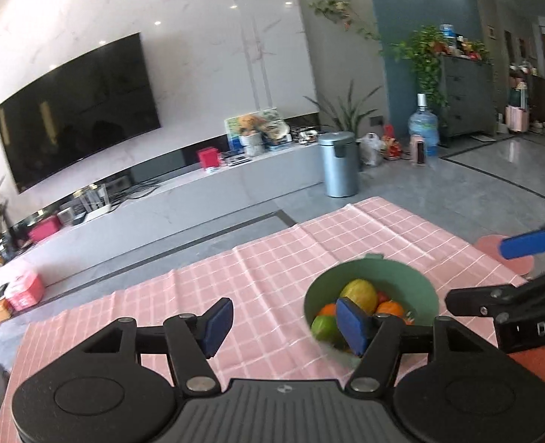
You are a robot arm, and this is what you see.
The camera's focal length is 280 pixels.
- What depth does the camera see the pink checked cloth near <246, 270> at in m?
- 0.60 metres
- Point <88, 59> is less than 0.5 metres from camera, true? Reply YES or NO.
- NO
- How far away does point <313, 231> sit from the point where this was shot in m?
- 0.69 metres
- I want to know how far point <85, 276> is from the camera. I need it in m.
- 1.53 metres
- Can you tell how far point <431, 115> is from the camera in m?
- 2.03 metres
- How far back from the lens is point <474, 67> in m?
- 2.09 metres
